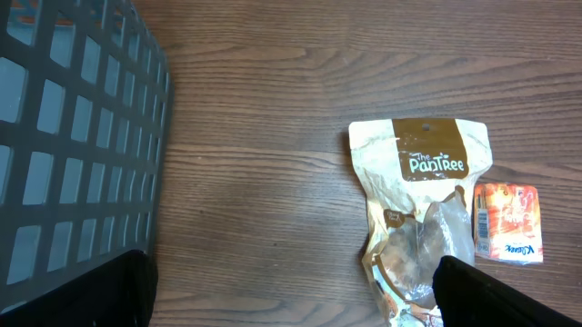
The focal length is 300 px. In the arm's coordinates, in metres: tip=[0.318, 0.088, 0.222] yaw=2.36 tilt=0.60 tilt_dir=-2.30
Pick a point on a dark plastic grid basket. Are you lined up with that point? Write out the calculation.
Dark plastic grid basket: at (87, 86)
Spot straight below the gripper: (297, 225)
Gap right in the picture ≈ -0.125 m
Gap up in the picture ≈ 0.090 m
Picture right, in the arm's axes = (cos(yaw), sin(yaw)) = (cos(2.36), sin(2.36)) = (-0.710, 0.704)
Picture up, in the arm's axes = (-sin(yaw), cos(yaw)) = (-0.704, -0.710)
Move = gap right × picture right + gap up × picture up = -0.125 × (-0.710, 0.704) + 0.090 × (-0.704, -0.710) = (0.025, -0.152) m
Goal = tip + move = (0.318, 0.088) + (0.025, -0.152) = (0.343, -0.064) m
Length of the move = √(0.025² + (-0.152)²) = 0.154 m
Lined up (within 0.02 m)? 0.154 ≥ 0.02, so no
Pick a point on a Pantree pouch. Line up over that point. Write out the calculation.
Pantree pouch: at (421, 158)
Spot straight below the gripper: (297, 225)
Gap right in the picture ≈ 0.118 m
Gap up in the picture ≈ 0.068 m
Picture right, in the arm's axes = (cos(yaw), sin(yaw)) = (cos(2.36), sin(2.36)) = (-0.710, 0.704)
Picture up, in the arm's axes = (-sin(yaw), cos(yaw)) = (-0.704, -0.710)
Move = gap right × picture right + gap up × picture up = 0.118 × (-0.710, 0.704) + 0.068 × (-0.704, -0.710) = (-0.132, 0.035) m
Goal = tip + move = (0.318, 0.088) + (-0.132, 0.035) = (0.186, 0.123) m
Length of the move = √((-0.132)² + 0.035²) = 0.137 m
Already lined up (within 0.02 m)? 0.137 ≥ 0.02, so no
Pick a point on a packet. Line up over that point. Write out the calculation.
Packet: at (507, 221)
Spot straight below the gripper: (297, 225)
Gap right in the picture ≈ 0.209 m
Gap up in the picture ≈ 0.009 m
Picture right, in the arm's axes = (cos(yaw), sin(yaw)) = (cos(2.36), sin(2.36)) = (-0.710, 0.704)
Picture up, in the arm's axes = (-sin(yaw), cos(yaw)) = (-0.704, -0.710)
Move = gap right × picture right + gap up × picture up = 0.209 × (-0.710, 0.704) + 0.009 × (-0.704, -0.710) = (-0.155, 0.141) m
Goal = tip + move = (0.318, 0.088) + (-0.155, 0.141) = (0.163, 0.229) m
Length of the move = √((-0.155)² + 0.141²) = 0.210 m
Already lined up (within 0.02 m)? 0.210 ≥ 0.02, so no
